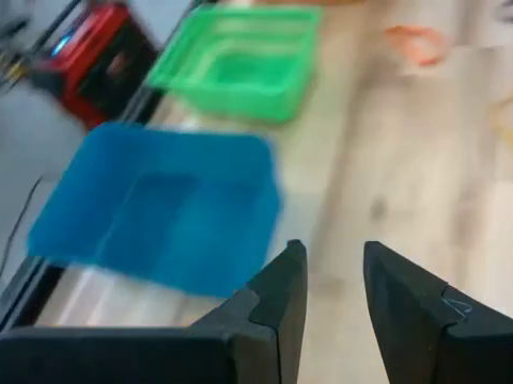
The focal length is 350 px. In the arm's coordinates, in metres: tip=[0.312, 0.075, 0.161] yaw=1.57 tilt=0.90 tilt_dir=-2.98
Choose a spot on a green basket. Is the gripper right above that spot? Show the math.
Green basket: at (233, 64)
Going straight down, the gripper lands at: (366, 336)
Gap right in the image ≈ -0.128 m
Gap up in the image ≈ 0.303 m
Image right, in the arm's axes = (cos(yaw), sin(yaw)) = (cos(1.57), sin(1.57)) = (0.001, 1.000)
Image up, in the arm's axes = (-sin(yaw), cos(yaw)) = (-1.000, 0.001)
Move = gap right × image right + gap up × image up = -0.128 × (0.001, 1.000) + 0.303 × (-1.000, 0.001) = (-0.303, -0.128) m
Goal = tip + move = (0.312, 0.075) + (-0.303, -0.128) = (0.009, -0.053) m
Distance to move = √((-0.303)² + (-0.128)²) = 0.329 m
Lined up (within 0.02 m)? 0.329 ≥ 0.02, so no
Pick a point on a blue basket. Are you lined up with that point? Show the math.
Blue basket: at (159, 213)
Going straight down, the gripper lands at: (366, 336)
Gap right in the image ≈ -0.187 m
Gap up in the image ≈ 0.115 m
Image right, in the arm's axes = (cos(yaw), sin(yaw)) = (cos(1.57), sin(1.57)) = (0.001, 1.000)
Image up, in the arm's axes = (-sin(yaw), cos(yaw)) = (-1.000, 0.001)
Move = gap right × image right + gap up × image up = -0.187 × (0.001, 1.000) + 0.115 × (-1.000, 0.001) = (-0.115, -0.187) m
Goal = tip + move = (0.312, 0.075) + (-0.115, -0.187) = (0.197, -0.112) m
Distance to move = √((-0.115)² + (-0.187)²) = 0.220 m
Lined up (within 0.02 m)? 0.220 ≥ 0.02, so no
